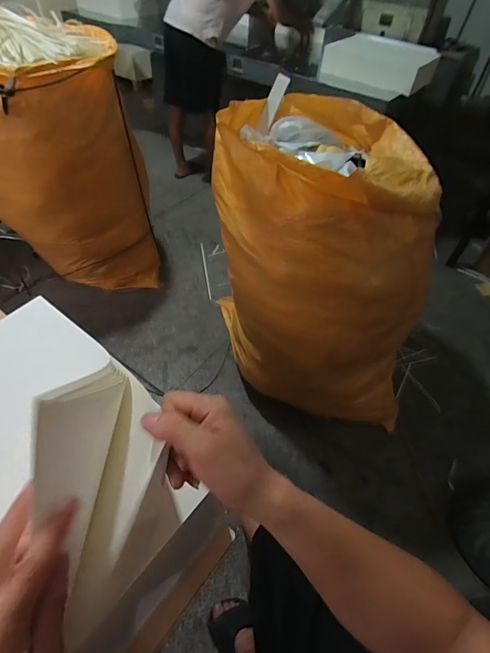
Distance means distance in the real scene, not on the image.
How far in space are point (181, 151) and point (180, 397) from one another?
2.72m

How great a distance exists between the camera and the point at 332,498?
132.2 centimetres

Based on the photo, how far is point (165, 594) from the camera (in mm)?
460

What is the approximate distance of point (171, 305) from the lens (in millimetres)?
1876

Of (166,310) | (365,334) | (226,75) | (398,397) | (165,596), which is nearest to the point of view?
(165,596)

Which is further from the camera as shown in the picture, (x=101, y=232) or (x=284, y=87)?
(x=101, y=232)

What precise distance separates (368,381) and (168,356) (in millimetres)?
902

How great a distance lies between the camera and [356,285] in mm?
1090

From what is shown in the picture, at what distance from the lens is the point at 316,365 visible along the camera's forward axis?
4.389 ft

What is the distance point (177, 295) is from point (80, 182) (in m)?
0.70

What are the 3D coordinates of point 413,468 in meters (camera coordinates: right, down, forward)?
(0.695, 0.584, 1.448)

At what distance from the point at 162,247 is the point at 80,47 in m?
1.01

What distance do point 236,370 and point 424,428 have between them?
86.0cm

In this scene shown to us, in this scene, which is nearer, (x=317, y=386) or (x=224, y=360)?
(x=317, y=386)

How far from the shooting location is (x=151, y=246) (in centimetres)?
193.9

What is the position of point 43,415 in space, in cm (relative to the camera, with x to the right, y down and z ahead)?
(-14.3, 6.3, 24.9)

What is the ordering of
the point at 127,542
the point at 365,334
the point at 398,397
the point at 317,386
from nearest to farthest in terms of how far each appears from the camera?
the point at 127,542, the point at 365,334, the point at 317,386, the point at 398,397

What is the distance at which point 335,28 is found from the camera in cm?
205.0

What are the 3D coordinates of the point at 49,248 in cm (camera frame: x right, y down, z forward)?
(-94.3, -37.6, 170.1)

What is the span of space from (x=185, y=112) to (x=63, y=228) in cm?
135.8

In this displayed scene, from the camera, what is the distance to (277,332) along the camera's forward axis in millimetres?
1255

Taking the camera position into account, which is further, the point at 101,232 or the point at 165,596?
the point at 101,232

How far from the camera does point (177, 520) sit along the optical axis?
1.162 ft
